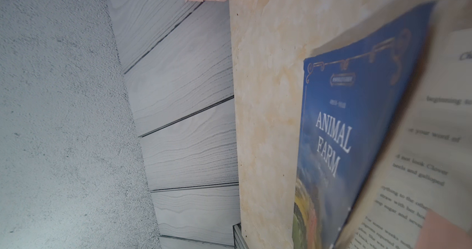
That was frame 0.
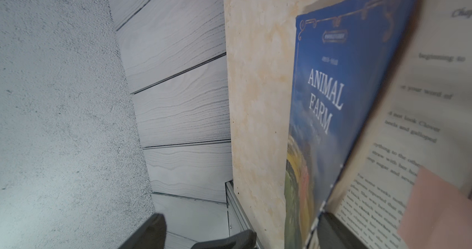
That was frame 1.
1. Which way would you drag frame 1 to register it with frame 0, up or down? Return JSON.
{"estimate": "down"}
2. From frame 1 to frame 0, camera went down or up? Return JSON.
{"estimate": "up"}
